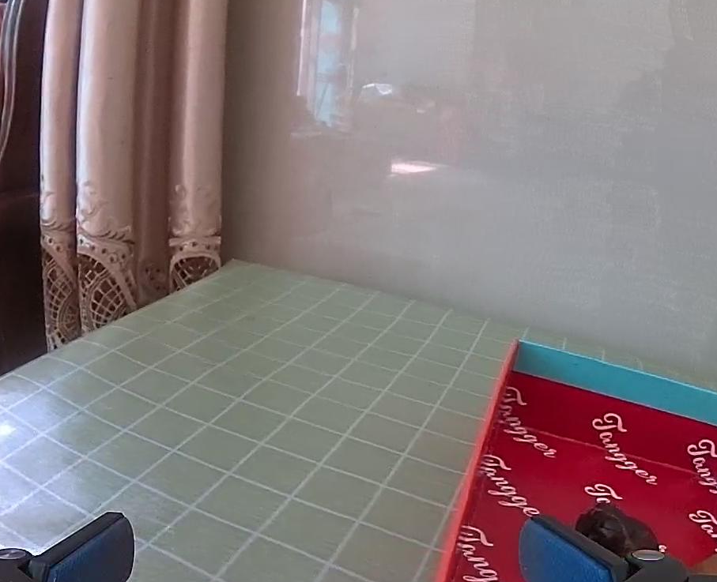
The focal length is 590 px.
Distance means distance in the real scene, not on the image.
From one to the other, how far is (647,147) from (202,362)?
17.36 inches

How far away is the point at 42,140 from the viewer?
1.855ft

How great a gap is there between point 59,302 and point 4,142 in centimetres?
22.9

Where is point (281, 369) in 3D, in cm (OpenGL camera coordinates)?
(-5.4, -5.4, -40.9)

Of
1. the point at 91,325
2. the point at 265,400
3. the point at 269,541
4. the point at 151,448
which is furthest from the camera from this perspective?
the point at 91,325

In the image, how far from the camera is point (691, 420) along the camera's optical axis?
0.326 metres

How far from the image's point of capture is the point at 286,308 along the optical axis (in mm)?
525

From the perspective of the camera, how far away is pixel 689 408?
32.5 cm

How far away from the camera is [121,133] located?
1.887 feet

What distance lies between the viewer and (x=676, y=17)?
1.515 ft

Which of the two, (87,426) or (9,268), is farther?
(9,268)

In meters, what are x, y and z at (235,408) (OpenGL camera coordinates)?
(-0.076, -0.072, -0.353)

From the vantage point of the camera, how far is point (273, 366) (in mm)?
414

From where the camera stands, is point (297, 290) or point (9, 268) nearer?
point (297, 290)

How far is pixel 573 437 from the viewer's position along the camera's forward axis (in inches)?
13.93

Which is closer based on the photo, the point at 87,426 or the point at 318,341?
the point at 87,426

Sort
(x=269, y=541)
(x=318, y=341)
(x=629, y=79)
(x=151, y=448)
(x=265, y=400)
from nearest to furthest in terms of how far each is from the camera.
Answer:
(x=269, y=541)
(x=151, y=448)
(x=265, y=400)
(x=318, y=341)
(x=629, y=79)

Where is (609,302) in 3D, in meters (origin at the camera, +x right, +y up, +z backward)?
(0.250, -0.006, -0.552)

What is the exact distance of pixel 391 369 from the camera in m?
0.427

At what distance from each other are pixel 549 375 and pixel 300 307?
0.815 ft

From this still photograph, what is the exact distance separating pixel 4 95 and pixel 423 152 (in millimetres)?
523

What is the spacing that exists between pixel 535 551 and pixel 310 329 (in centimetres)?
37.4

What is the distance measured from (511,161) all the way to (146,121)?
15.19 inches
